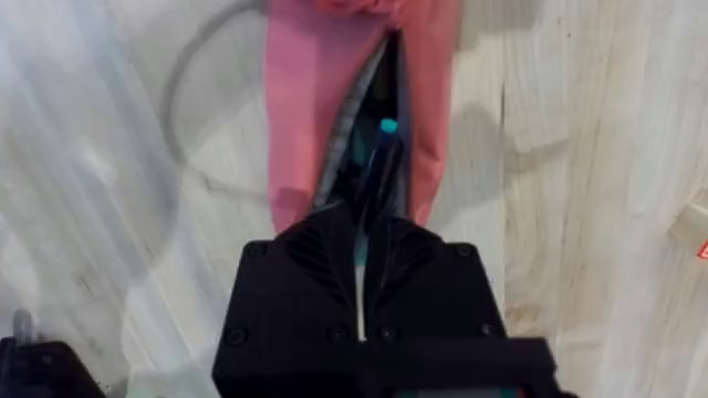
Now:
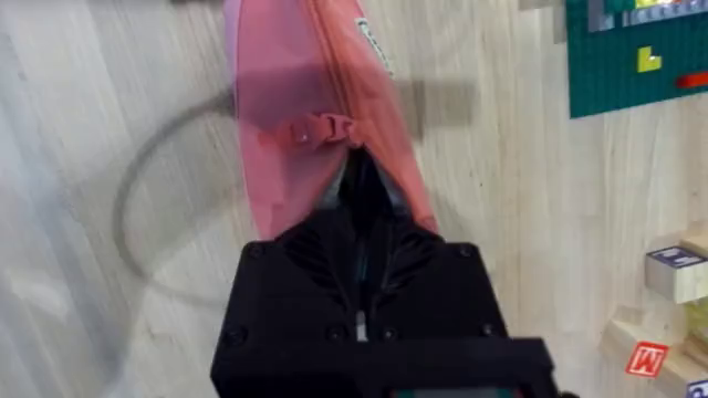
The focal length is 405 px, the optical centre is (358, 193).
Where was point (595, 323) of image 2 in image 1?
[670, 206]
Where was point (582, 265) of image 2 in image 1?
[670, 140]
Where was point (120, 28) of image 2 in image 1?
out of view
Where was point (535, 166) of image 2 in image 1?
[640, 13]
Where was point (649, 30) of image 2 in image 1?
out of view
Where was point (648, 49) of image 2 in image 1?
out of view
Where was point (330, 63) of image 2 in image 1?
out of view
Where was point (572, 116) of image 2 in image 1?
out of view
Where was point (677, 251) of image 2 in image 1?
out of view
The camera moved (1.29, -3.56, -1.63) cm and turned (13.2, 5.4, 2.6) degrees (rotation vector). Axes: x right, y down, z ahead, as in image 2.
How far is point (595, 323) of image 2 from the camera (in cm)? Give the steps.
Same point in image 1: (670, 206)
Lens distortion: small
Corrected for the turn = (670, 206) rotated by (-13.2, -5.4, -2.6) degrees = (623, 285)
Disparity in y = 285 - 323 = -38 px
Pixels from centre = 285 - 193 = 92 px
Depth = (focal length · move down - pixels from centre · move ahead) / disparity = (405 · (-3.56) - 92 · (-1.63)) / (-38) = (-1441.8 - (-149.96)) / (-38) = -1291.84 / (-38) = 34.0 cm
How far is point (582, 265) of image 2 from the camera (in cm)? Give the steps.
Same point in image 1: (670, 140)
Lens distortion: small
Corrected for the turn = (670, 140) rotated by (-13.2, -5.4, -2.6) degrees = (611, 222)
Disparity in y = 222 - 265 = -43 px
Pixels from centre = 222 - 193 = 29 px
Depth = (focal length · move down - pixels from centre · move ahead) / disparity = (405 · (-3.56) - 29 · (-1.63)) / (-43) = (-1441.8 - (-47.27)) / (-43) = -1394.53 / (-43) = 32.4 cm
